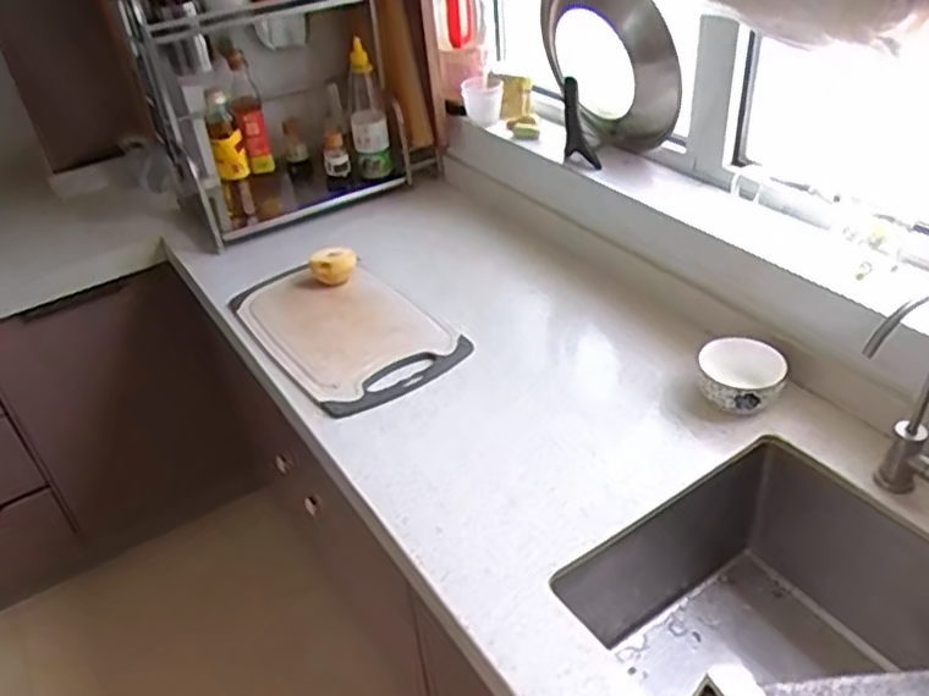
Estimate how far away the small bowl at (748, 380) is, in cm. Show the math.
Edge pixels: (697, 373), (788, 373)
Physical size ≈ 11.0 cm
Apparent size = 788 - 697 = 91 px
Focal length ≈ 760 px
Depth = focal length × physical size / apparent size = 760 × 11.0 / 91 = 91.9 cm
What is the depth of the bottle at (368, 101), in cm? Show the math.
Edge pixels: (355, 36), (377, 180)
Physical size ≈ 27.2 cm
Apparent size = √((377 - 355)² + (180 - 36)²) = 146 px
Depth = focal length × physical size / apparent size = 760 × 27.2 / 146 = 141.6 cm
